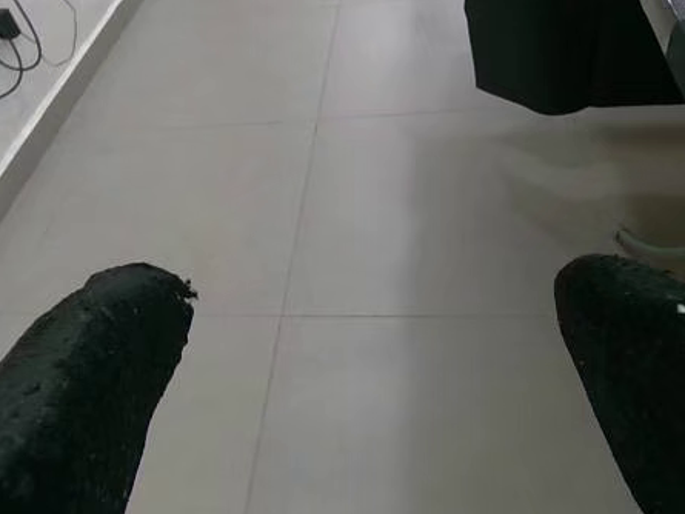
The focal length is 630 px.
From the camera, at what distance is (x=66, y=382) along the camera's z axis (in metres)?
0.067

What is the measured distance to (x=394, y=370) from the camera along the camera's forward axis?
0.971 metres

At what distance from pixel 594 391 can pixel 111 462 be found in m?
0.069

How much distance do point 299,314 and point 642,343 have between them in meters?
0.990

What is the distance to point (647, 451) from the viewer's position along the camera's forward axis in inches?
3.19

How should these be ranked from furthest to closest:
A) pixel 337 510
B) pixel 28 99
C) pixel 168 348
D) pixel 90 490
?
1. pixel 28 99
2. pixel 337 510
3. pixel 168 348
4. pixel 90 490

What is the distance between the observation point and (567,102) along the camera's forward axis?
965 millimetres

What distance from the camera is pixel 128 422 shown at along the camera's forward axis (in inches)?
3.06

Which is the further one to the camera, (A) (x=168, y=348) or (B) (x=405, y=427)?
(B) (x=405, y=427)

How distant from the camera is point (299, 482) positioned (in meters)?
0.883

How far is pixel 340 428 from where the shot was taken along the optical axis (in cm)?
92.4

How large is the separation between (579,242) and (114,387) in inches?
43.09

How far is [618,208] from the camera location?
3.672 feet

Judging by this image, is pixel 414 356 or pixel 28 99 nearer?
pixel 414 356

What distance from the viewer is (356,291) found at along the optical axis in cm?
107.7

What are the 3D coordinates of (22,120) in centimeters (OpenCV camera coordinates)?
(-74.3, -31.6, 140.7)

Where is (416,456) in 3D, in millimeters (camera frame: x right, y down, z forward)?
(101, 276, 886)

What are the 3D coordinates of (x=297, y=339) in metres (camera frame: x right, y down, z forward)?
(-0.075, 0.133, 1.029)

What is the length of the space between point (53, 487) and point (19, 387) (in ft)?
0.037

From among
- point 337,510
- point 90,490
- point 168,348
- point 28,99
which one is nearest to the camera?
point 90,490

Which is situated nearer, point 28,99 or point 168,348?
point 168,348

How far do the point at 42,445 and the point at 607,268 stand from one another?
78mm

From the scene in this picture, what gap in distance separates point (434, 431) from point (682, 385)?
0.868 meters
